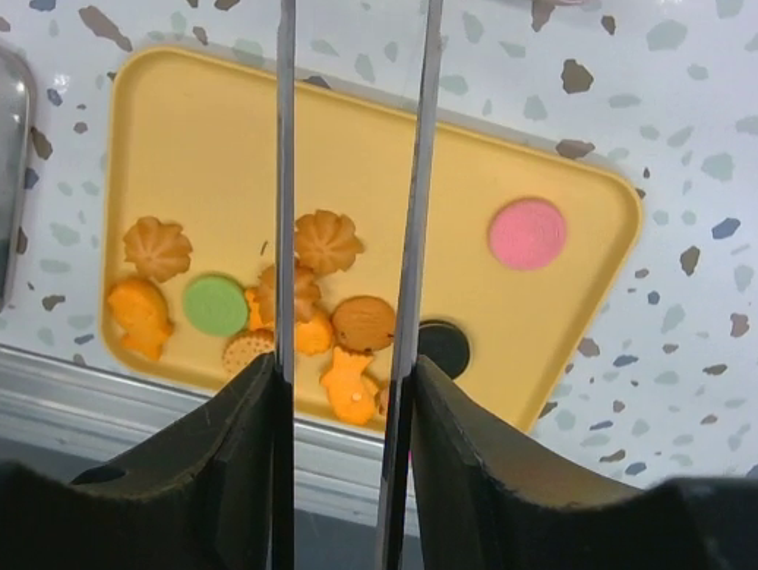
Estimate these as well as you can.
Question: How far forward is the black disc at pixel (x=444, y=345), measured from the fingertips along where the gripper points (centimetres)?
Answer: 13.5 centimetres.

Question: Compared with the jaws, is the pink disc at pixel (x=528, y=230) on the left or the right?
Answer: Confirmed: right.

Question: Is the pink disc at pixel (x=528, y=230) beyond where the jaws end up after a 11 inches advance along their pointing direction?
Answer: No

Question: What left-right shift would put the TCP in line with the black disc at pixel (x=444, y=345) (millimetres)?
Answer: For the black disc at pixel (x=444, y=345): 62 millimetres right.

